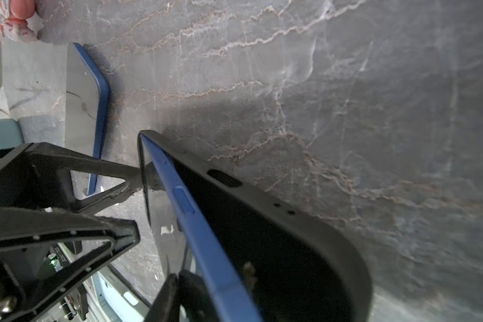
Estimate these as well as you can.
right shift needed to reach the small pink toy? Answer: Nope
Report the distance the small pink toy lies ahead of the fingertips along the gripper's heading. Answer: 23.0 cm
